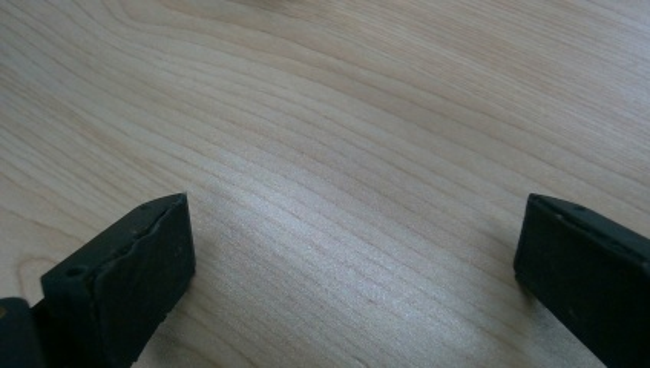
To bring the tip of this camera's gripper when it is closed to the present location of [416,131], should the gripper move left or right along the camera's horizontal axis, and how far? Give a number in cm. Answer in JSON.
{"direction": "right", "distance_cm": 2.3}

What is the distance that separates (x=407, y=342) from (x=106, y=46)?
0.516ft

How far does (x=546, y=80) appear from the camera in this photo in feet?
0.41

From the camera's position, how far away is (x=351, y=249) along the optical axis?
3.83 inches

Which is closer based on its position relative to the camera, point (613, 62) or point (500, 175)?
point (500, 175)

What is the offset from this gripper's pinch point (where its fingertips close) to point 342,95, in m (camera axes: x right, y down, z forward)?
(-0.002, -0.039, 0.011)

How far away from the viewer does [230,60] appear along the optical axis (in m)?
0.13

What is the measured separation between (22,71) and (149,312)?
0.13 m

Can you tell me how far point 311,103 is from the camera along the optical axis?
0.401ft

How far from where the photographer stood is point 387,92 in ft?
0.41

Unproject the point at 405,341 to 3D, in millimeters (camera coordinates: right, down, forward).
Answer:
(21, 41, 86)

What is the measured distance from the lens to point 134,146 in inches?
4.51

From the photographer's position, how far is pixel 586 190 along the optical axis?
0.344 ft

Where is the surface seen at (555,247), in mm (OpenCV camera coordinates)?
(49, 14, 71)

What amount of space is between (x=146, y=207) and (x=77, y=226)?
45 millimetres

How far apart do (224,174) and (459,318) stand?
0.08 m

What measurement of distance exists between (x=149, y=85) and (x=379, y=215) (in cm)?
10.0

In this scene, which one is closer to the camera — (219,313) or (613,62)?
(219,313)

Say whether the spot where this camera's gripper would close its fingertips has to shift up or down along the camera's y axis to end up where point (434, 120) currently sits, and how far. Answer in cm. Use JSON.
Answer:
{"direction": "up", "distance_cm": 2.9}

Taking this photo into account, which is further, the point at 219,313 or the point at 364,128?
the point at 364,128

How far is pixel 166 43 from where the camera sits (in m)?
0.14

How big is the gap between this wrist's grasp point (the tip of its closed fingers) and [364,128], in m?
0.03

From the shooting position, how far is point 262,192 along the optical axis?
106mm

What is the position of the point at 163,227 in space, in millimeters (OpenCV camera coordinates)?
(-34, 9, 70)

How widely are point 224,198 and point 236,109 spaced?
0.04m
